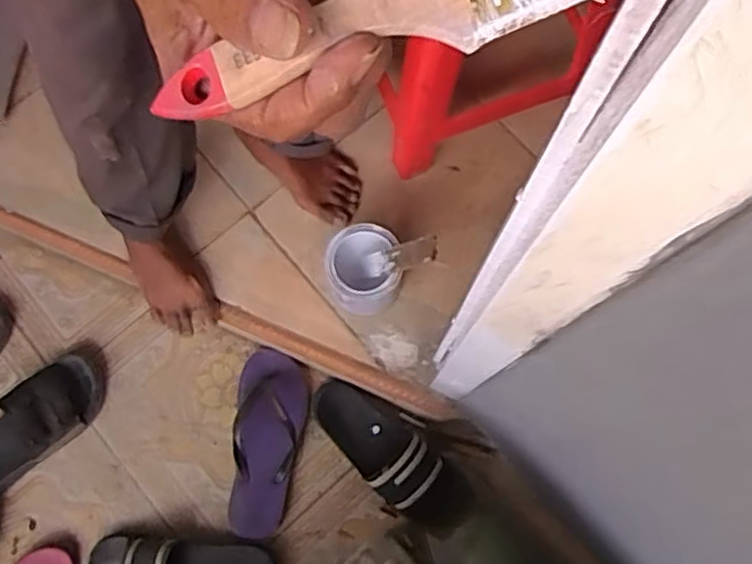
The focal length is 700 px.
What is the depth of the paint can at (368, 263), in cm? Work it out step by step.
Edges: (363, 222), (363, 315)
Real size ≈ 13.2 cm
Size in pixels = 315 - 222 = 93 px
Distance = focal length * real size / size in pixels = 700 * 13.2 / 93 = 99.4 cm
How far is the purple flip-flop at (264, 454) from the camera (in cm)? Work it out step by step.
Edges: (280, 351), (256, 539)
Real size ≈ 28.3 cm
Size in pixels = sqrt((280 - 256)^2 + (539 - 351)^2) = 190 px
Distance = focal length * real size / size in pixels = 700 * 28.3 / 190 = 104.3 cm
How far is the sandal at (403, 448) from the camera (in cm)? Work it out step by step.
Edges: (328, 379), (451, 531)
Real size ≈ 28.6 cm
Size in pixels = sqrt((451 - 328)^2 + (531 - 379)^2) = 196 px
Distance = focal length * real size / size in pixels = 700 * 28.6 / 196 = 102.1 cm
